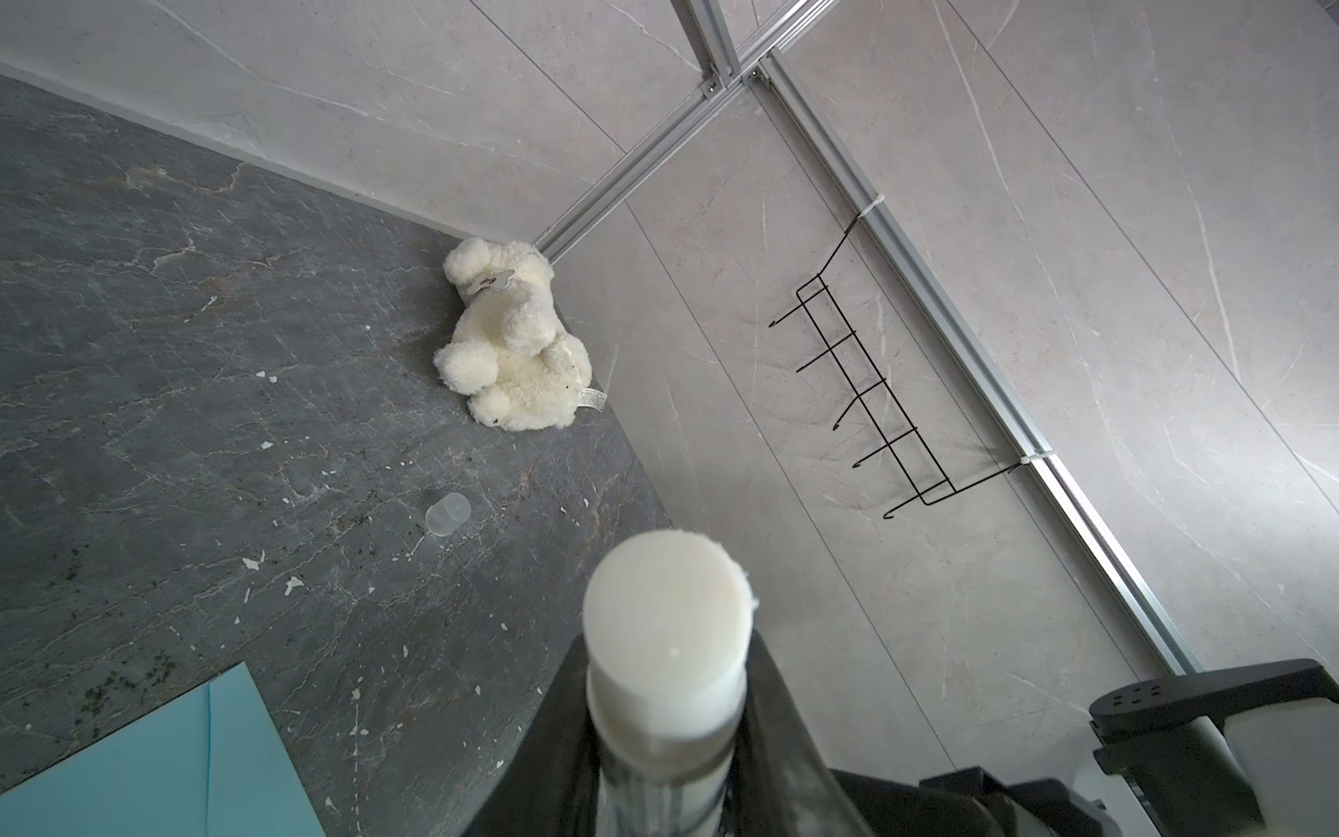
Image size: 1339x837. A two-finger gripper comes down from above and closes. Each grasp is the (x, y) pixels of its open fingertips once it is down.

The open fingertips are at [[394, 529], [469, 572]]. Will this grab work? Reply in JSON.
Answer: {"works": false, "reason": "misses"}

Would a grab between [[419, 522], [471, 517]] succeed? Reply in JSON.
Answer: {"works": true}

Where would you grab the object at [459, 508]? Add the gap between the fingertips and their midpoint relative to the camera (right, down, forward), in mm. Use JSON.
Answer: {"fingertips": [[411, 525], [475, 506]], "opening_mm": 65, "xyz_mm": [-187, 92, 390]}

